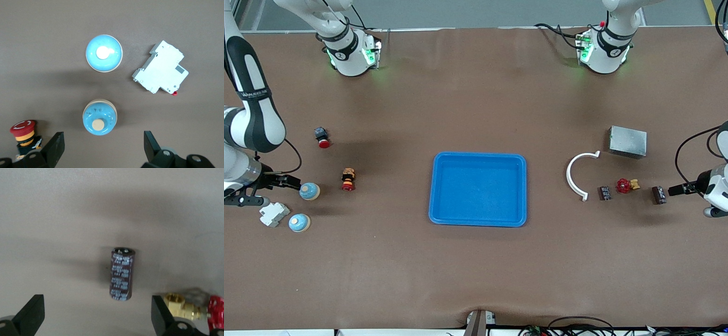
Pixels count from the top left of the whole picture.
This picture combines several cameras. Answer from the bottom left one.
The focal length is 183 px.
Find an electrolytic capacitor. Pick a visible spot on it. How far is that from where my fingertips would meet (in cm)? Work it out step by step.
Where the fingertips would meet: at (97, 305), depth ≈ 16.4 cm
Electrolytic capacitor: at (122, 274), depth ≈ 22.0 cm
Forward = object depth - fingertip depth = 22.0 - 16.4 = 5.6 cm
Right of the fingertips ≈ 2.6 cm
Down from the fingertips ≈ -1.7 cm
Straight-line distance = √(forward² + right² + down²) = √(5.6² + 2.6² + (-1.7)²) = 6.4 cm
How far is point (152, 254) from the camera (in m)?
0.24
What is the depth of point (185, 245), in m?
0.24
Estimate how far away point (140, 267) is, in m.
0.25
